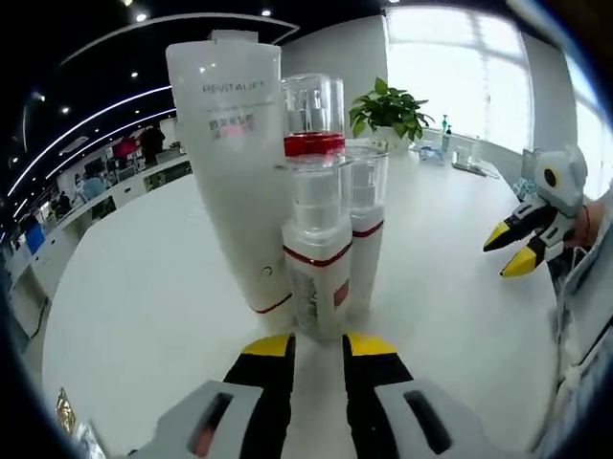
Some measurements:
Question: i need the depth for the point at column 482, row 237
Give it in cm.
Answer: 23.4 cm.

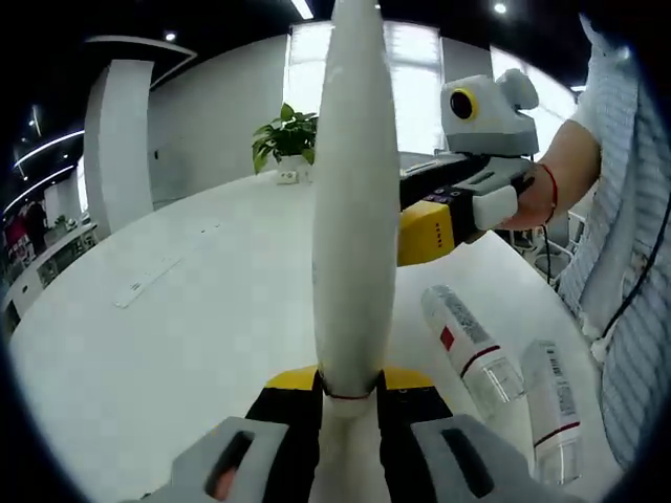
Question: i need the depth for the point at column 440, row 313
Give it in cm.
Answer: 15.8 cm.

